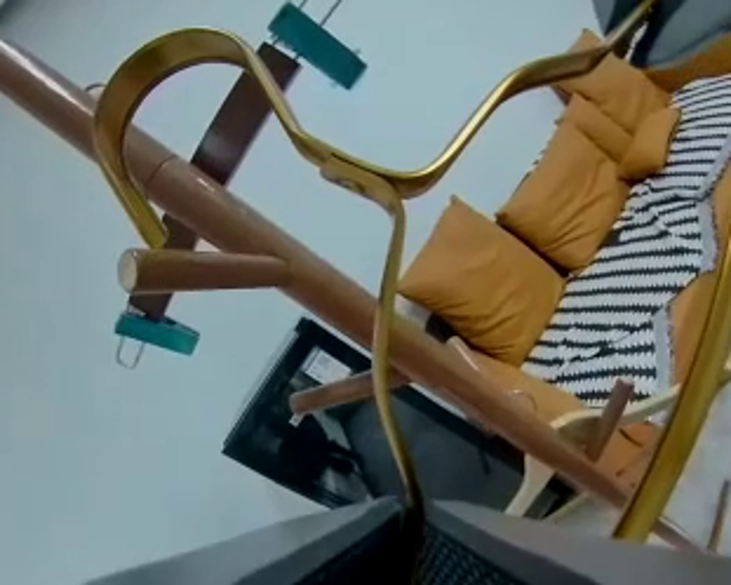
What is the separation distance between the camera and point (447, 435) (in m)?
0.89

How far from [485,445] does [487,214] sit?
0.81 metres

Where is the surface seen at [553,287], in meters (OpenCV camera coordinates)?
(0.647, -0.025, 1.130)

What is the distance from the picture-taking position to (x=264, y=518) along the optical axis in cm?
112.1

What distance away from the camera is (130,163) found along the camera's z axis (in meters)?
0.18

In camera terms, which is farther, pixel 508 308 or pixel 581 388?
pixel 508 308

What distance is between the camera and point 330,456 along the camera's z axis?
821 mm

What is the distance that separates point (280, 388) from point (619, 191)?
1.30 metres

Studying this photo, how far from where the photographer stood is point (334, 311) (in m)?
0.21

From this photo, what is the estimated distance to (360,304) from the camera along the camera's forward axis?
0.22m

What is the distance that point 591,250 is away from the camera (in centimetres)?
108.4

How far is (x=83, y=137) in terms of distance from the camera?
0.17 meters

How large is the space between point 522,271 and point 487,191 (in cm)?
34.4

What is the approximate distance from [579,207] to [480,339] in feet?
1.93

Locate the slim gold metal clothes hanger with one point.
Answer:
(729, 292)

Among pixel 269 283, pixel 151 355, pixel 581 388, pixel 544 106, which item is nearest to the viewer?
pixel 269 283

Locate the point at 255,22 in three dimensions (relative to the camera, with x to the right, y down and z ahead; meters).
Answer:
(-0.396, -0.955, 1.087)

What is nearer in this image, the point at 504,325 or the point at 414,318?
the point at 504,325
